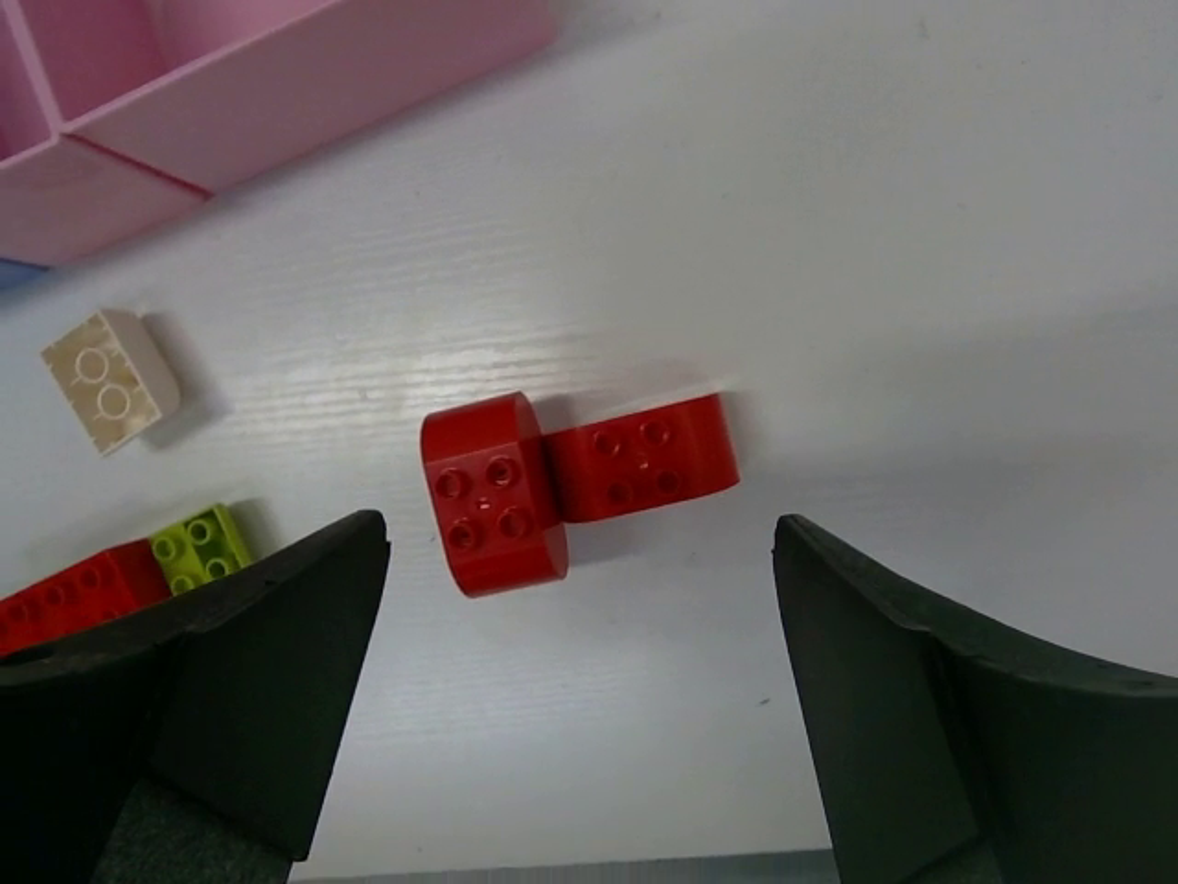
If motion from the lime green lego at pixel (197,551)'s position to the red lego at pixel (505,542)'s position continued one more equal step, would it end up to the left or right of the red lego at pixel (505,542)?
A: right B: left
Answer:
A
Cropping steadily from the left border, which object starts losing pixels first: the lime green lego at pixel (197,551) or the red lego at pixel (505,542)?
A: the red lego B: the lime green lego
Answer:
B
